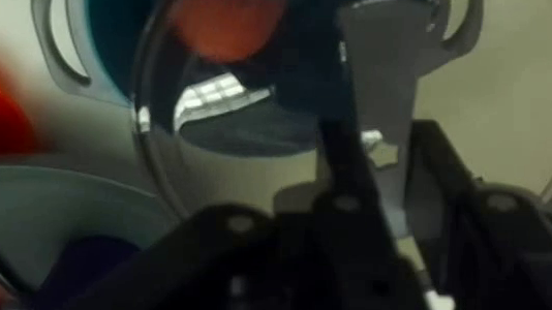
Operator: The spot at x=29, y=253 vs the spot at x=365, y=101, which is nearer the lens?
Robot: spot at x=365, y=101
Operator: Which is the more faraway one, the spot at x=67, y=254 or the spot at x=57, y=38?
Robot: spot at x=67, y=254
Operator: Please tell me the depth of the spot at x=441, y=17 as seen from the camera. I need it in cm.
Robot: 17.2
